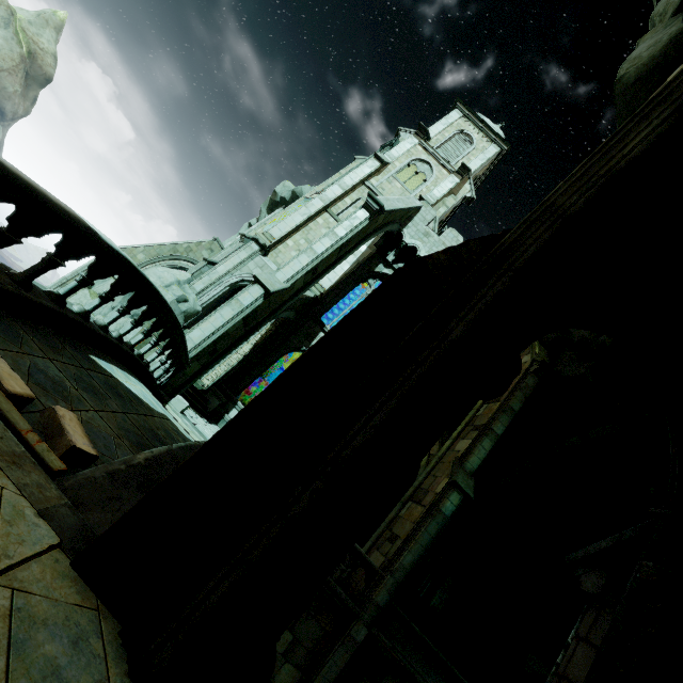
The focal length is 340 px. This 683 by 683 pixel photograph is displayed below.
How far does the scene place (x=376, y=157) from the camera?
22.7 meters

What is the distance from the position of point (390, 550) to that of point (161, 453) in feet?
33.2

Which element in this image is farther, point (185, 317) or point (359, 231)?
point (185, 317)

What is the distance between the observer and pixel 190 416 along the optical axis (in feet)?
39.5

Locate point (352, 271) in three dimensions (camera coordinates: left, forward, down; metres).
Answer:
(-0.67, 20.31, -4.16)

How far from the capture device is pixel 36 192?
368 centimetres

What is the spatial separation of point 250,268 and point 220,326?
790 cm

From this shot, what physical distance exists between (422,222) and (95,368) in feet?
63.5

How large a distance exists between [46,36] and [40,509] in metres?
72.9

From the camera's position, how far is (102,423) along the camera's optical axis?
423 cm

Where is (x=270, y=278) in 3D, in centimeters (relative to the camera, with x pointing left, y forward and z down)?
(268, 1289, -240)

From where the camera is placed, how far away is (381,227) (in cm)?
1716

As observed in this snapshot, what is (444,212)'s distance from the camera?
949 inches

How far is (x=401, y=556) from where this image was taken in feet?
35.8

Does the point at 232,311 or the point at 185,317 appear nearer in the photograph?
the point at 232,311

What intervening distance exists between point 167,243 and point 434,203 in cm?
1872

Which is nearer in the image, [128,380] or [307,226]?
[128,380]

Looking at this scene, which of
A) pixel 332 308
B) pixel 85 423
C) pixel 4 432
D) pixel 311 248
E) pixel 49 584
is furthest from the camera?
pixel 332 308

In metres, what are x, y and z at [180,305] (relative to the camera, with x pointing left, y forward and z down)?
(7.97, 16.95, -1.77)

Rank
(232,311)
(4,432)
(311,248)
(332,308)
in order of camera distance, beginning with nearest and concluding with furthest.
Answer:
(4,432) < (232,311) < (311,248) < (332,308)

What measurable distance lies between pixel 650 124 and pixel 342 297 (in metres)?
17.6

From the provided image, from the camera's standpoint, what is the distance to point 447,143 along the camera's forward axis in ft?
86.6

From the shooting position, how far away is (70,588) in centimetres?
175
